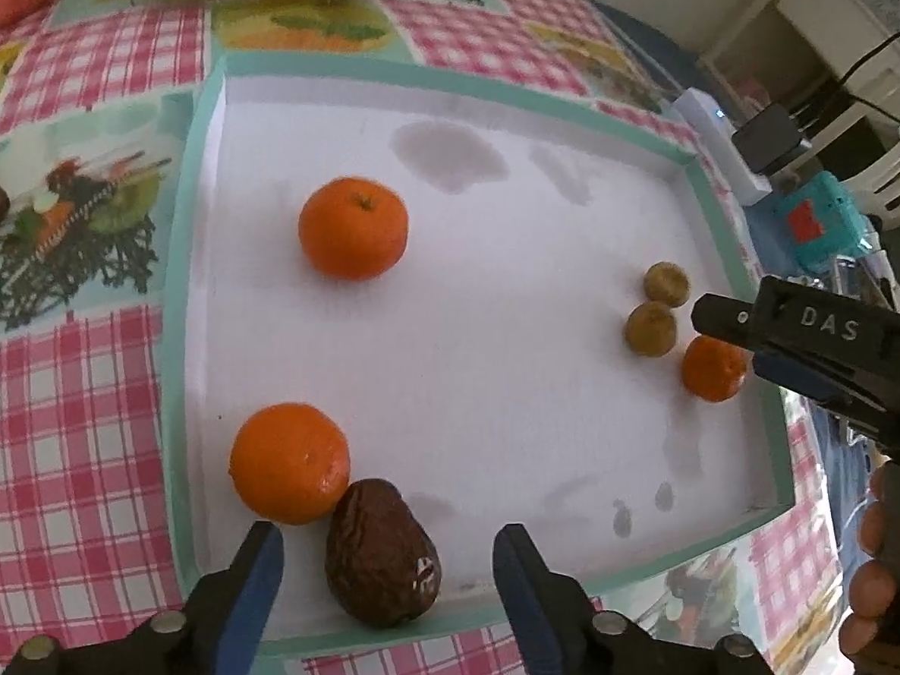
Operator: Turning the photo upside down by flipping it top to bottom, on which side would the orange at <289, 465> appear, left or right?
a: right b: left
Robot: b
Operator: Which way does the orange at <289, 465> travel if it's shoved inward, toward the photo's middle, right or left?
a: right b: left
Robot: a
